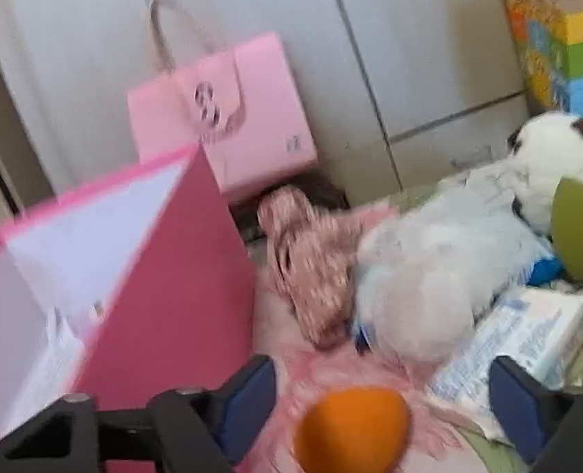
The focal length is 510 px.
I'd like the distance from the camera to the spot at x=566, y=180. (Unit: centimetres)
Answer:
approx. 23.5 cm
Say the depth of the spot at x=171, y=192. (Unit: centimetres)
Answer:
approx. 26.1 cm
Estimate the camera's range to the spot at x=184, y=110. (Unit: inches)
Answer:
approx. 35.7 in
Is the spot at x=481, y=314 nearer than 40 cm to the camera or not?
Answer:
yes
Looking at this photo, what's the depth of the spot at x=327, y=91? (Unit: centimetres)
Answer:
approx. 101.2 cm
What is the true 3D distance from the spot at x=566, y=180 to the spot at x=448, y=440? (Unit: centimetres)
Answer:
approx. 14.5 cm
